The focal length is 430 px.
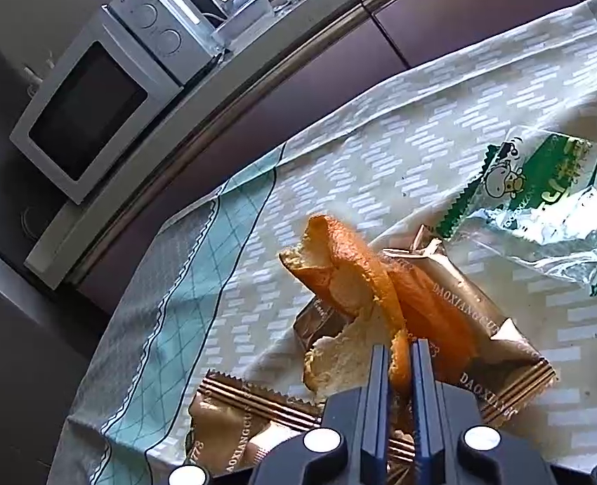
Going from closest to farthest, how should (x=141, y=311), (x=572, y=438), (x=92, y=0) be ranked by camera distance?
(x=572, y=438) → (x=141, y=311) → (x=92, y=0)

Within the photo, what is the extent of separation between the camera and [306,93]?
617 mm

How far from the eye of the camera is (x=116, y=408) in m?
0.310

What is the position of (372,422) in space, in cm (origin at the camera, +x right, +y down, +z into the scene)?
(1.4, 3.8, 8.5)

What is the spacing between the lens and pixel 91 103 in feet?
2.571

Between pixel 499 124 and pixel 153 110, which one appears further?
pixel 153 110

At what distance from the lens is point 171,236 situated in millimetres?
478

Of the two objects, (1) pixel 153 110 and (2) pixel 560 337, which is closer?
(2) pixel 560 337

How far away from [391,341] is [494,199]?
0.225 ft

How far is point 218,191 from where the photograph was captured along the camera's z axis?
1.419 ft

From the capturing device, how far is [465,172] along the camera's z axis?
0.642ft

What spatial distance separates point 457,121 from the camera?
0.230 metres

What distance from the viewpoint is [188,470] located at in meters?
0.073

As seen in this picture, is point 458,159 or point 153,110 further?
point 153,110

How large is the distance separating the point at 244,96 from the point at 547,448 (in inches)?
23.82

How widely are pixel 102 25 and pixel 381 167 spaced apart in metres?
0.705

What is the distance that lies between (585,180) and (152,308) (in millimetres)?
354

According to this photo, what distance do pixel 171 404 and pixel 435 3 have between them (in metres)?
0.609

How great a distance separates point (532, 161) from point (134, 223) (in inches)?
26.66

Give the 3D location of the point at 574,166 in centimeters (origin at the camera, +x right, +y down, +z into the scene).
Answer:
(9.6, -2.8, 12.9)

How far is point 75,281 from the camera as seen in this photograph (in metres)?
0.760

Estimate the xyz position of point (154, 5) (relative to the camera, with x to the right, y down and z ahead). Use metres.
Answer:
(-0.298, -0.439, 0.703)

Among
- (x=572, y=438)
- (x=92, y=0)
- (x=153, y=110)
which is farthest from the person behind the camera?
(x=92, y=0)
